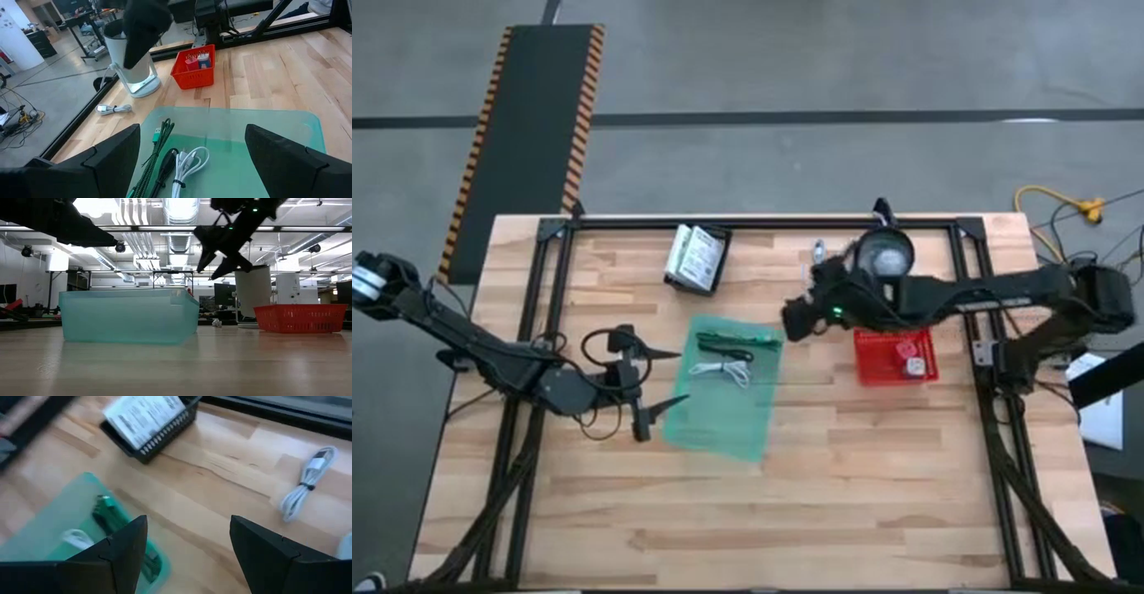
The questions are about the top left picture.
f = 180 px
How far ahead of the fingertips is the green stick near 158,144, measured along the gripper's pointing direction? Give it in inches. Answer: 6.8 inches
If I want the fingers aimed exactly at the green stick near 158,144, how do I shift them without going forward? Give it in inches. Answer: 1.8 inches to the left, then 4.9 inches down
